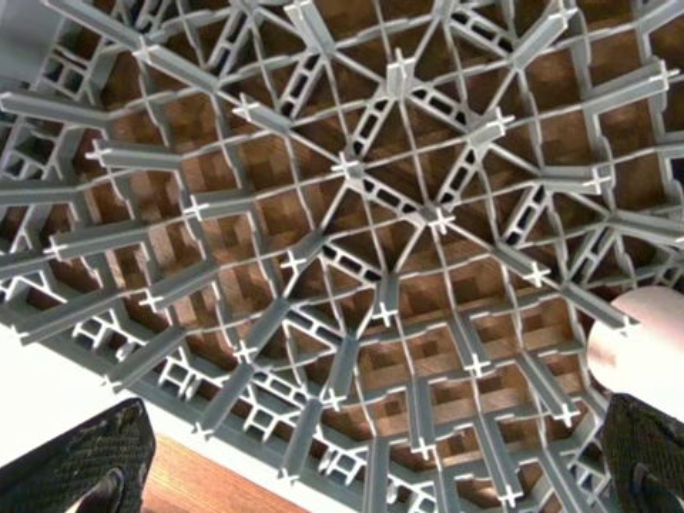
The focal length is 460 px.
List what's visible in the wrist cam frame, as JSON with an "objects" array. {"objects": ["grey plastic rack with upright prongs", "pale rounded object", "wooden surface", "dark textured gripper fingertips"]}
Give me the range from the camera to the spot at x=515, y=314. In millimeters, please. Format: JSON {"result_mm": 290}
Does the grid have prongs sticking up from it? Yes, lots of them.
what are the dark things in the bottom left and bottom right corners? gripper fingertips
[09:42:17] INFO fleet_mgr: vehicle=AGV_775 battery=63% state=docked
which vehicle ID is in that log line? The vehicle ID is AGV_775.
